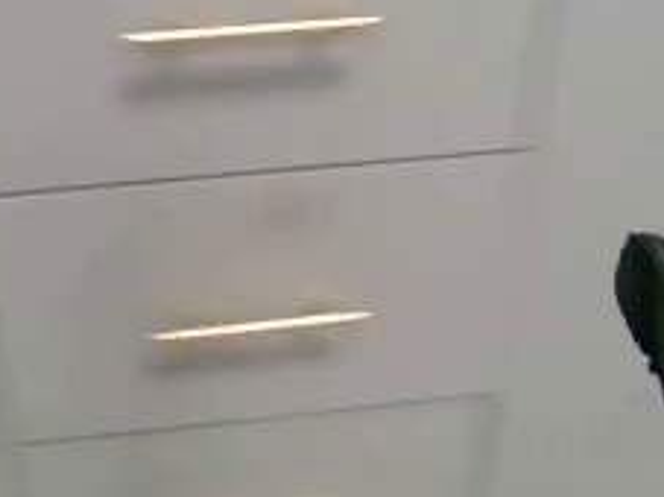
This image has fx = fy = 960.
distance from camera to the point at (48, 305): 0.682 m
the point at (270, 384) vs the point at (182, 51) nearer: The point at (182, 51)
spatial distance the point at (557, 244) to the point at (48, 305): 0.390 m
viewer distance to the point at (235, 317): 0.726 m
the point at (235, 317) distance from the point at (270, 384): 0.073 m
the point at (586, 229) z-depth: 0.772 m
